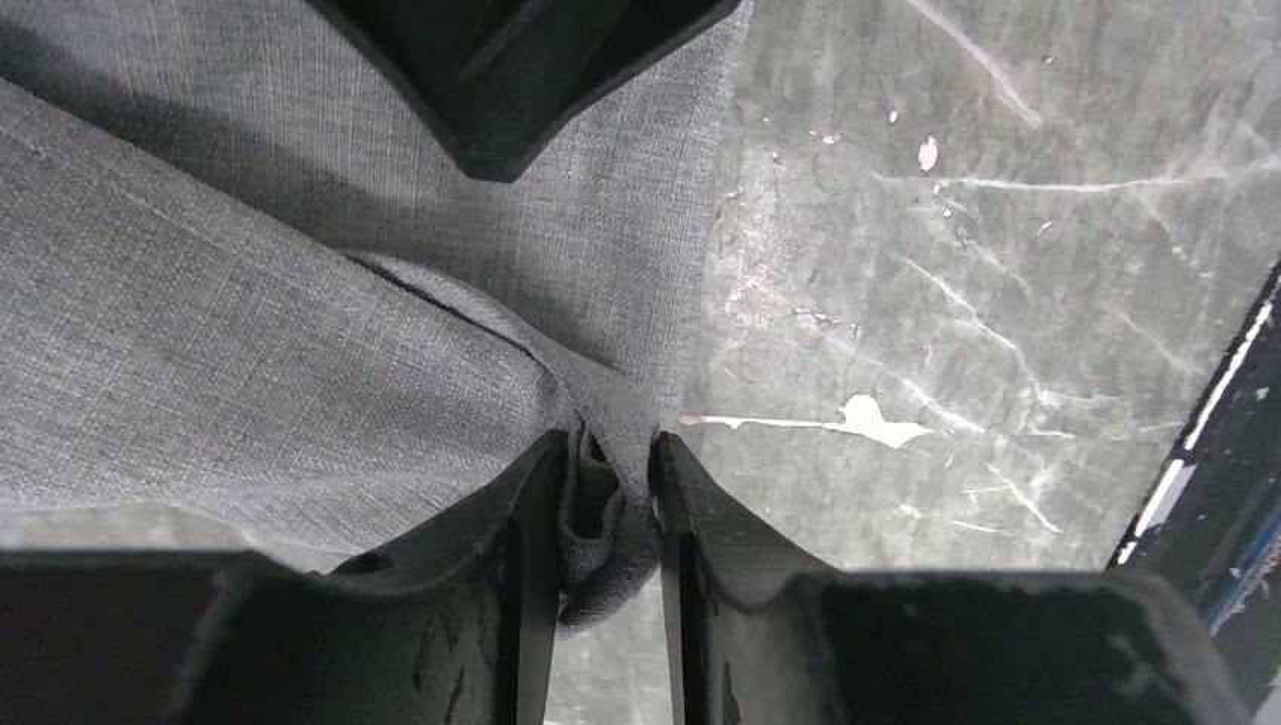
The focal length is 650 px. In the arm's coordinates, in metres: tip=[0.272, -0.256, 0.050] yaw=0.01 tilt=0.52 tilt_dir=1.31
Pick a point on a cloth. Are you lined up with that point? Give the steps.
Cloth: at (313, 317)
Where the gripper would land: (612, 443)
Offset right in the image ≈ -0.065 m
Offset up in the image ≈ 0.028 m
Image right, in the arm's axes = (cos(yaw), sin(yaw)) = (cos(0.01), sin(0.01)) = (1.000, 0.010)
Image up, in the arm's axes = (-sin(yaw), cos(yaw)) = (-0.010, 1.000)
Move = offset right × image right + offset up × image up = -0.065 × (1.000, 0.010) + 0.028 × (-0.010, 1.000) = (-0.065, 0.027) m
Target = tip + move = (0.272, -0.256) + (-0.065, 0.027) = (0.207, -0.229) m
Length of the move = √((-0.065)² + 0.027²) = 0.070 m
Lined up (within 0.02 m)? 0.070 ≥ 0.02, so no
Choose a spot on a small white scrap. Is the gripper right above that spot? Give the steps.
Small white scrap: at (926, 154)
Where the gripper would land: (612, 443)
Offset right in the image ≈ 0.090 m
Offset up in the image ≈ 0.060 m
Image right, in the arm's axes = (cos(yaw), sin(yaw)) = (cos(0.01), sin(0.01)) = (1.000, 0.010)
Image up, in the arm's axes = (-sin(yaw), cos(yaw)) = (-0.010, 1.000)
Move = offset right × image right + offset up × image up = 0.090 × (1.000, 0.010) + 0.060 × (-0.010, 1.000) = (0.089, 0.061) m
Target = tip + move = (0.272, -0.256) + (0.089, 0.061) = (0.361, -0.195) m
Length of the move = √(0.089² + 0.061²) = 0.108 m
Lined up (within 0.02 m)? 0.108 ≥ 0.02, so no
